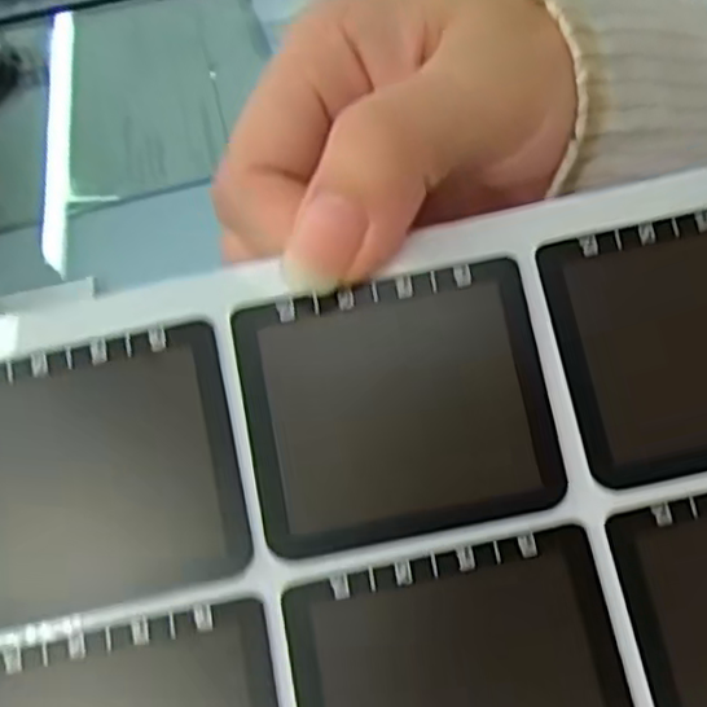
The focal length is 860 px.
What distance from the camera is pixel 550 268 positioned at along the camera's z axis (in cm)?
16.5

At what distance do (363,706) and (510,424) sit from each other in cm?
5.6

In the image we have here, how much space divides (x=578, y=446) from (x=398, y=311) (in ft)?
0.139

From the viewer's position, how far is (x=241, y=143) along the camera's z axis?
0.582 feet

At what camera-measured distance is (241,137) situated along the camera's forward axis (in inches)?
7.00

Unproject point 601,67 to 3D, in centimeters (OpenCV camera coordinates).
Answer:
(5.3, -6.0, 18.2)

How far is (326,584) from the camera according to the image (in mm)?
154

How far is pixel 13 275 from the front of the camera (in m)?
0.400

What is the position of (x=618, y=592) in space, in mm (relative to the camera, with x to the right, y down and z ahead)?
(47, 42, 146)

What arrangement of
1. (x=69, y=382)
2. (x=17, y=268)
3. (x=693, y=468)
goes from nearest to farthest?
(x=693, y=468) → (x=69, y=382) → (x=17, y=268)

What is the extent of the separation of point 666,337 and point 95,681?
4.75 inches

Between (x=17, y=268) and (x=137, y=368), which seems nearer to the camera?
(x=137, y=368)

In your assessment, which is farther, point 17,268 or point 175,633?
point 17,268

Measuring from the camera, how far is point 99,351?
171 mm

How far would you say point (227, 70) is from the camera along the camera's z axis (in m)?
0.504

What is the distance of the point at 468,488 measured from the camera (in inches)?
6.13

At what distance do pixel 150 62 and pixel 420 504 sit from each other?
0.426m

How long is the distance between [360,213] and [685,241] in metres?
0.062

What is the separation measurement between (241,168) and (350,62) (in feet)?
0.107

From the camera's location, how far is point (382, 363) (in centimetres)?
16.4

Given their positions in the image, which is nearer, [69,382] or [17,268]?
[69,382]

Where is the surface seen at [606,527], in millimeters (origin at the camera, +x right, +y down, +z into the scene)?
(46, 31, 151)

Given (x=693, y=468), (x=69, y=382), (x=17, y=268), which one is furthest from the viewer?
(x=17, y=268)
